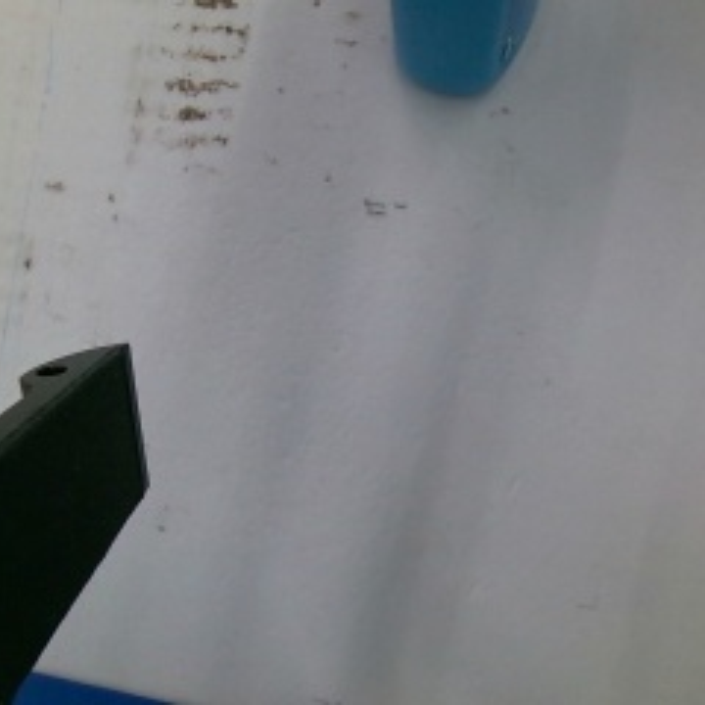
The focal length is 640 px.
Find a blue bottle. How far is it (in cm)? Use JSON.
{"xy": [459, 36], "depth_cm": 20.0}
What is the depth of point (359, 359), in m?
0.238
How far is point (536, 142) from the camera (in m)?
0.237
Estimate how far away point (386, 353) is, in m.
0.237
